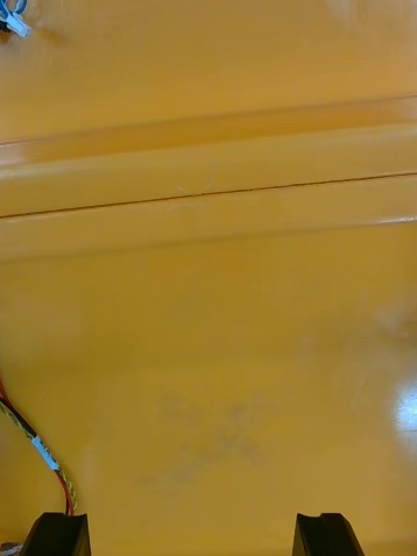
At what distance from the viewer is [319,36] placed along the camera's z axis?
187 millimetres

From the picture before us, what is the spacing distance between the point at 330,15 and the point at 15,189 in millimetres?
137

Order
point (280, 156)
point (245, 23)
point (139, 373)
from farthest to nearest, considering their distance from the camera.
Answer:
point (139, 373) → point (245, 23) → point (280, 156)

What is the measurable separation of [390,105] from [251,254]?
84 millimetres

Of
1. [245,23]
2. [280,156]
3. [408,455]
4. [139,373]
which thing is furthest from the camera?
[408,455]

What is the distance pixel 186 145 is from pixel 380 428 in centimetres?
19.8

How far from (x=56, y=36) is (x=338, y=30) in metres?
0.11

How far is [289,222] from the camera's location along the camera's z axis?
147 mm

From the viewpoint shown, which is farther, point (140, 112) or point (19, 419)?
point (19, 419)

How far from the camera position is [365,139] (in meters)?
0.14

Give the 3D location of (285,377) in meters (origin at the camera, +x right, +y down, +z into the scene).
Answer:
(0.041, 0.053, 0.243)

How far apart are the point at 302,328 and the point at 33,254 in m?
0.14

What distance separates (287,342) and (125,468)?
0.403 ft

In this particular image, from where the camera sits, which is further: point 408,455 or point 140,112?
point 408,455

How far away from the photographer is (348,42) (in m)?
0.19

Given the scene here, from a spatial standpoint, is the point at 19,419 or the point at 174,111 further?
the point at 19,419

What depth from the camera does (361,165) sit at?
0.14m

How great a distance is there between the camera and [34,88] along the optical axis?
0.629ft

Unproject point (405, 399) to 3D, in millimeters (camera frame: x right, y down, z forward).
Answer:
(107, 66, 249)

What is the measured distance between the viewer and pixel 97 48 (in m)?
0.19

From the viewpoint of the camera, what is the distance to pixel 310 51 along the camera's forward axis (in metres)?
0.19

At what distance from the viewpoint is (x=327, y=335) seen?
0.23m

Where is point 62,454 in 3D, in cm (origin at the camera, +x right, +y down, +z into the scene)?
(-8.5, 10.3, 26.0)
